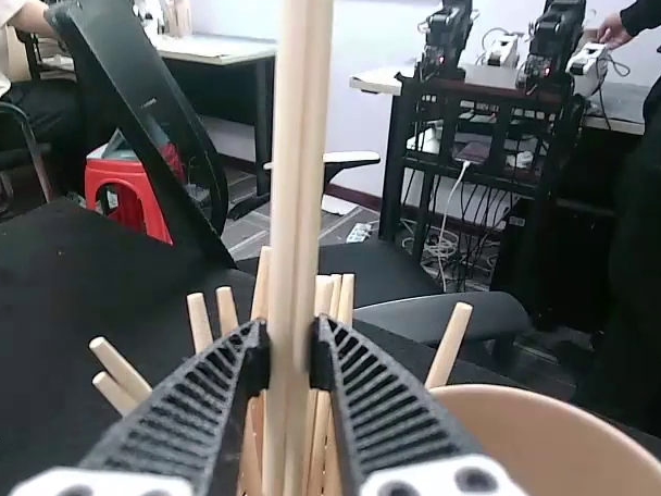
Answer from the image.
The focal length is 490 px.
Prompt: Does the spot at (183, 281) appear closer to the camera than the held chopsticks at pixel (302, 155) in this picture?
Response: No

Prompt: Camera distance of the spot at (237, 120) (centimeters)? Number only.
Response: 211.3

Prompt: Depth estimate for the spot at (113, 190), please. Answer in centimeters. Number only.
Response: 146.1

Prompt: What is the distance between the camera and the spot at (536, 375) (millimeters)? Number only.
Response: 1243

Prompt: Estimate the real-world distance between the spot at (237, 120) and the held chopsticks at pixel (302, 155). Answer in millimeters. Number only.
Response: 2108

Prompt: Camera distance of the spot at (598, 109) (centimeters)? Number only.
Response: 113.7

